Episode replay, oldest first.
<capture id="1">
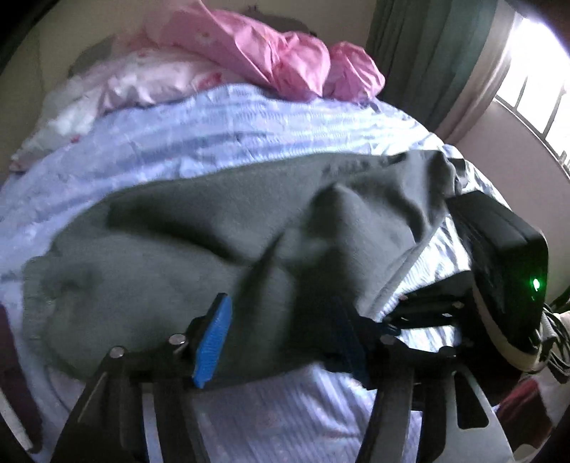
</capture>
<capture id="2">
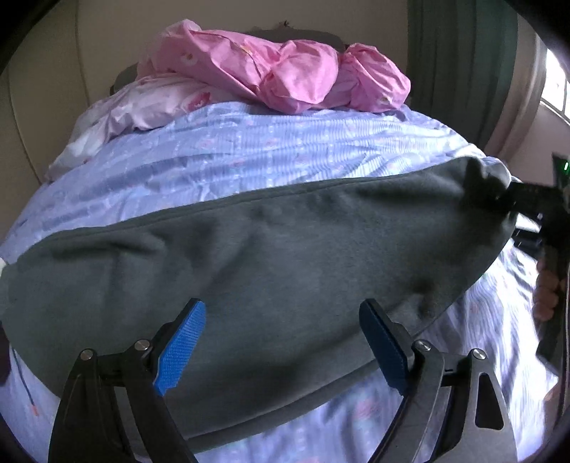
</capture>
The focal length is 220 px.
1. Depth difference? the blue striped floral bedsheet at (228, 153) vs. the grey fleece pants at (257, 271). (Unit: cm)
12.2 cm
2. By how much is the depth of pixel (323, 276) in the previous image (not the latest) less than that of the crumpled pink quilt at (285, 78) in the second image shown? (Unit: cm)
19.8 cm
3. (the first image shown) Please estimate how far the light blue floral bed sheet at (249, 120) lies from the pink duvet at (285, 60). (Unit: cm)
31.3 cm
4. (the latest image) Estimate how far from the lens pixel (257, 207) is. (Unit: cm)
23.4 cm
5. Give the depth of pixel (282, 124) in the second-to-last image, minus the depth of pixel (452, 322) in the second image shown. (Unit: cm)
20.6 cm
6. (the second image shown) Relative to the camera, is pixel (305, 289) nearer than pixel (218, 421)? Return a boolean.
false
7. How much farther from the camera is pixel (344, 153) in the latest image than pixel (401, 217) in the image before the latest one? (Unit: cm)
6.6 cm
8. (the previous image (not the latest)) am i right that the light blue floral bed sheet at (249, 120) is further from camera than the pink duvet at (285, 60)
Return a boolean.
false
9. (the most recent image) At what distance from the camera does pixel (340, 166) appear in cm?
32.2 cm
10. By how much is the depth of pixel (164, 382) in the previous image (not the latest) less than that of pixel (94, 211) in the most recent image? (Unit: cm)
24.4 cm
